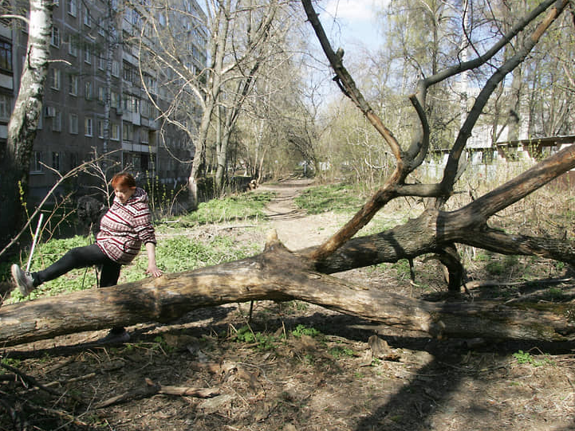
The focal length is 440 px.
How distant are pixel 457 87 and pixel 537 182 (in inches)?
567

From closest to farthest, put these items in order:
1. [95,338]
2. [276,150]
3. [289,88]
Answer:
[95,338] → [289,88] → [276,150]

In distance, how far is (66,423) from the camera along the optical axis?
2.68 meters

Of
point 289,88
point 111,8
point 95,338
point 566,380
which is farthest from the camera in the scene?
point 289,88

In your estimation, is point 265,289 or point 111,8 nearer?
point 265,289

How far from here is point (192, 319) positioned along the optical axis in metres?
4.79

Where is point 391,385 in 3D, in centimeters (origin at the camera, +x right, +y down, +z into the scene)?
(83, 136, 345)

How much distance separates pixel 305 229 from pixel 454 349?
23.5ft

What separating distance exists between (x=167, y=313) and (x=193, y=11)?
13873 mm

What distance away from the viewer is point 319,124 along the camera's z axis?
32738 millimetres

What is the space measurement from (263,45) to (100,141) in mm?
22082

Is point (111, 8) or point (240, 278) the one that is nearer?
point (240, 278)

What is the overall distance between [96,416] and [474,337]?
3.01 m

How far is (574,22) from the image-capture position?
30.0 ft

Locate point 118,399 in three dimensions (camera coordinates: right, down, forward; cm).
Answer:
(-117, 128, 308)

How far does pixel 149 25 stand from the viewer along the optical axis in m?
14.2

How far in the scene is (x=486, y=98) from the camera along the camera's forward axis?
3.89 m

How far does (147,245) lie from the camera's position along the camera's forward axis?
3969 millimetres

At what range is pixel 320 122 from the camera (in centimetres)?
3208

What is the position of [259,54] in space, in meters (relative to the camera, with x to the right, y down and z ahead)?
(-0.92, -5.36, 14.56)

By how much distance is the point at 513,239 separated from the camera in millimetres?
4170

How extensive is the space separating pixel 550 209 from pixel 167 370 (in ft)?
28.0
